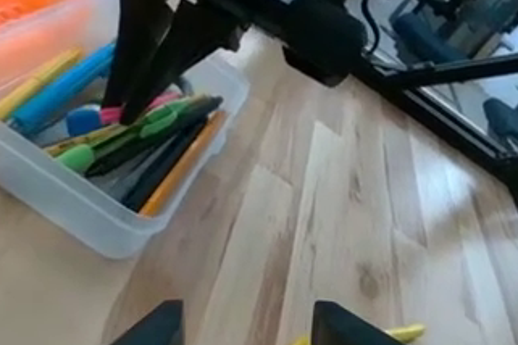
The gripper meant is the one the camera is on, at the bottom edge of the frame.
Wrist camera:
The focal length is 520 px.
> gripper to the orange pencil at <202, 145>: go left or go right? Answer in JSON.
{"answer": "left"}
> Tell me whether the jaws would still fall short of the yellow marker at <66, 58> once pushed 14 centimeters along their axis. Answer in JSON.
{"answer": true}
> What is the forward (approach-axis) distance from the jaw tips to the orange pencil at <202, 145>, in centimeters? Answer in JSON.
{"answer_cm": 24.3}
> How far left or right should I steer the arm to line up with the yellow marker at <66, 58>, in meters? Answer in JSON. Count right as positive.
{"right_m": -0.100}
